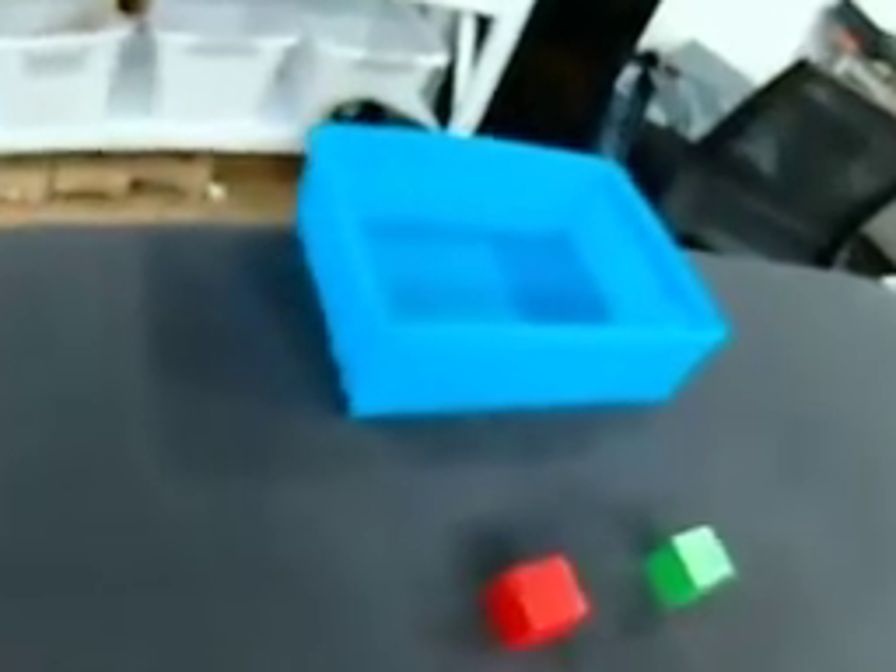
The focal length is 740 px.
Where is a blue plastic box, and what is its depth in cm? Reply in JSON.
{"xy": [488, 271], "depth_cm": 48.1}
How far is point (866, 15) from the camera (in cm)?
189.2
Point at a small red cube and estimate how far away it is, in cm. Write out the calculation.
Location: (533, 603)
Endpoints: (492, 617), (579, 588)
Size in the image = √((579 − 492)² + (617 − 588)²) = 92 px
Actual size ≈ 4.1 cm
Depth = focal length × actual size / size in the image = 740 × 4.1 / 92 = 33.0 cm
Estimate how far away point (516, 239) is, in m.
0.511
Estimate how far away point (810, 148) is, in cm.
113.8
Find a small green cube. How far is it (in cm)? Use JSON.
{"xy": [687, 565], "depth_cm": 35.7}
